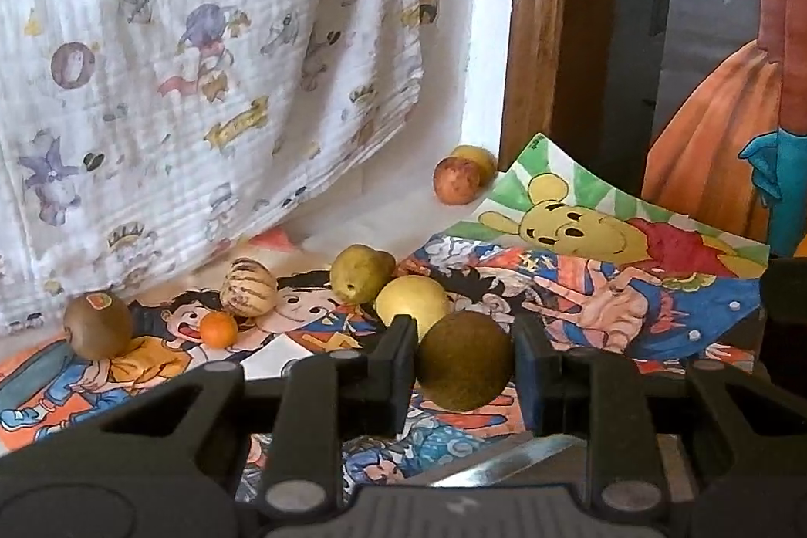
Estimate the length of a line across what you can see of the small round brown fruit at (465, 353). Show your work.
Real span ~ 2.6 cm
Edge pixels: (465, 310), (465, 411)
Span in pixels = 411 - 310 = 101 px
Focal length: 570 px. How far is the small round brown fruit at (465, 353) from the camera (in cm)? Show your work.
Depth = focal length * real span / span in pixels = 570 * 2.6 / 101 = 14.7 cm
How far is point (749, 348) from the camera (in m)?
0.461
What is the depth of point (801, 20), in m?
0.762
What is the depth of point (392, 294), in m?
0.480
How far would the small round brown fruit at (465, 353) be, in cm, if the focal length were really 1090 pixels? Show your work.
Depth = focal length * real span / span in pixels = 1090 * 2.6 / 101 = 28.1 cm
